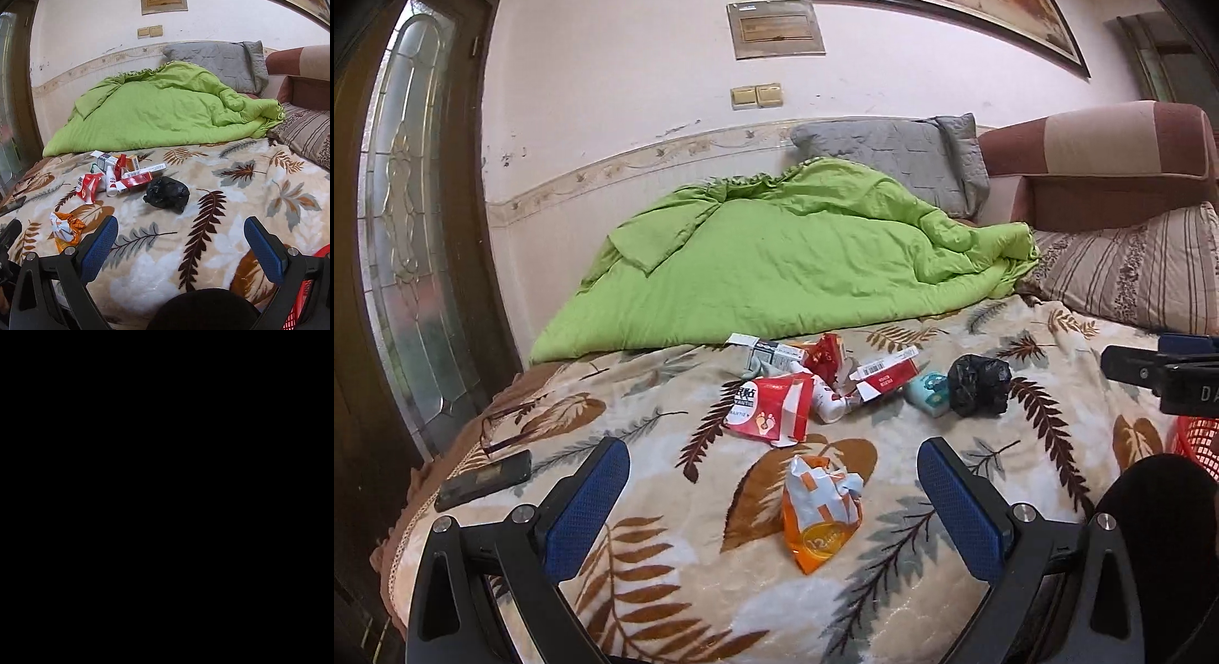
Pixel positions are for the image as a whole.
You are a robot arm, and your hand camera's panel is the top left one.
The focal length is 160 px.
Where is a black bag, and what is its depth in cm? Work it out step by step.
Location: (167, 192)
Edges: (147, 186), (187, 202)
Apparent span = sqrt((187 - 147)^2 + (202 - 186)^2) = 43 px
Physical span ≈ 7.8 cm
Distance = focal length * physical span / apparent span = 160 * 7.8 / 43 = 29.0 cm
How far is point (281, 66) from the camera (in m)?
0.668
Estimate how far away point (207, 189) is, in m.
0.357
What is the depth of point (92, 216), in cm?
29.8
